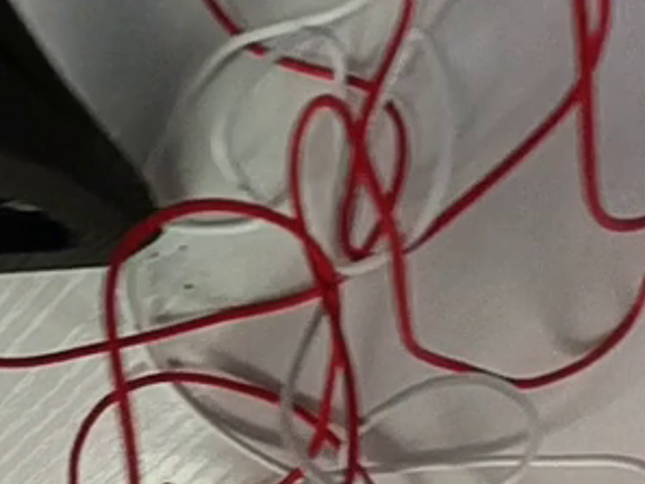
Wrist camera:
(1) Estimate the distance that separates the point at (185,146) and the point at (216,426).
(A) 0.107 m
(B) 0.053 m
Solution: B
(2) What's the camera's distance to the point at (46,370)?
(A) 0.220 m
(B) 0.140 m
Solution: B
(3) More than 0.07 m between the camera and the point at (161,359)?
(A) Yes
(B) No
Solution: A
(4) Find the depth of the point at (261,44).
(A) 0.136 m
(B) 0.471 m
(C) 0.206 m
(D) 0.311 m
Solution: A
